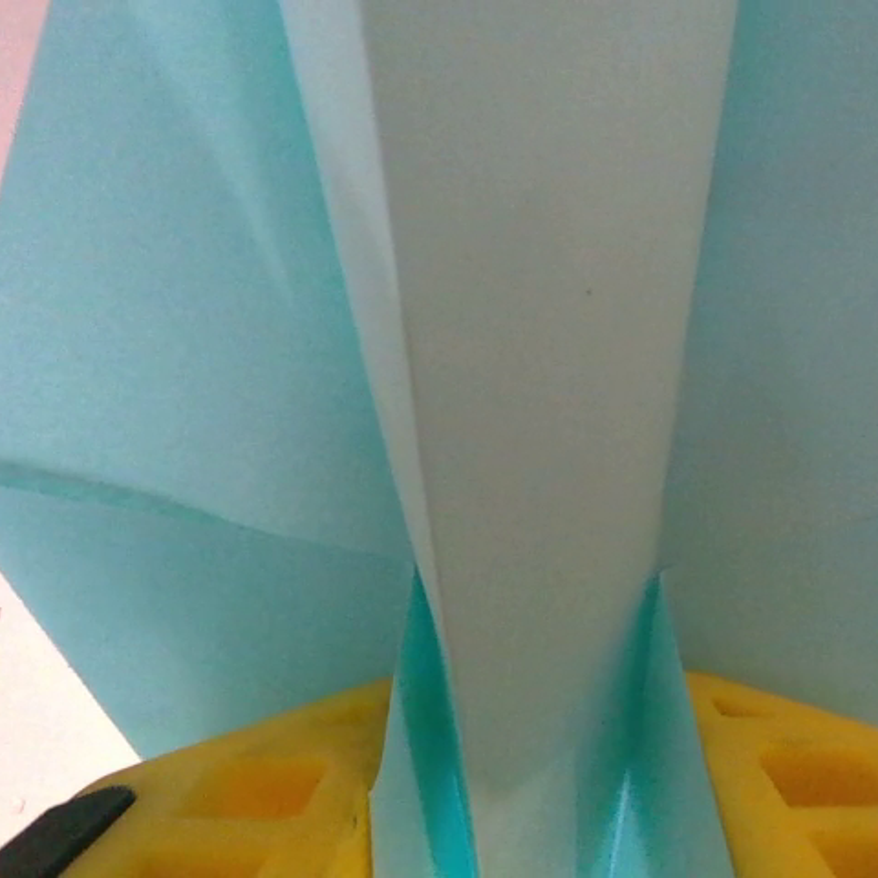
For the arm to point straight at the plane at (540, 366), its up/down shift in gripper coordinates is 4.4 centimetres up.
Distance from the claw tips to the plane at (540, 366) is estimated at 4.5 centimetres.
